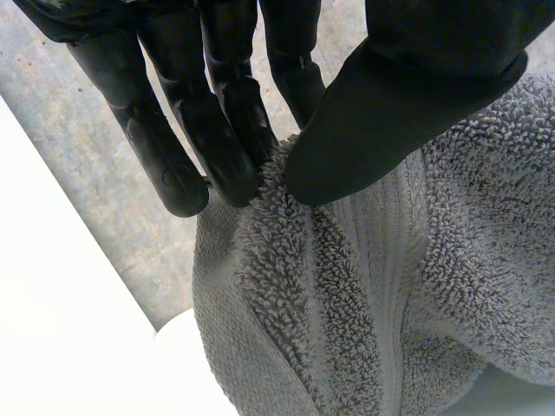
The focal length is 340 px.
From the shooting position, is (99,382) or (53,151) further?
(53,151)

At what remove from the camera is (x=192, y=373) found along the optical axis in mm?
486

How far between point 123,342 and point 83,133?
0.384m

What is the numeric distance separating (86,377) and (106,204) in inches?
12.48

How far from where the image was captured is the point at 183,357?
21.23 inches

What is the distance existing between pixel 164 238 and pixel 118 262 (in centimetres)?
10.2

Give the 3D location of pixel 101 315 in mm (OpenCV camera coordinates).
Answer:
(-289, 172, 553)

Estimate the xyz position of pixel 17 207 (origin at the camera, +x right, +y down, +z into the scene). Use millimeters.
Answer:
(-387, -5, 501)

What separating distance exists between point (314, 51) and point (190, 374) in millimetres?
601

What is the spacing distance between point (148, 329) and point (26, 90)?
0.494 metres

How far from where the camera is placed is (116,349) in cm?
54.3

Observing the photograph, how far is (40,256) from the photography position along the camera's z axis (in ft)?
1.621

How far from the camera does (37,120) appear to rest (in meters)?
0.614

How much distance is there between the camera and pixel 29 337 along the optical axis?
0.409 metres

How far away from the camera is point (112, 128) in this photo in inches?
24.87

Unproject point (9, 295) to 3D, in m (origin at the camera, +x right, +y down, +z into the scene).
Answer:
(-0.329, 0.104, 0.414)

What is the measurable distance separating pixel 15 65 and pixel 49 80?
5.9 centimetres

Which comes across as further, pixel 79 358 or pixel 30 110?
pixel 30 110

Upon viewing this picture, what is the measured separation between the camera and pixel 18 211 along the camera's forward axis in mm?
499

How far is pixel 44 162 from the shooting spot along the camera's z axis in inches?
24.49
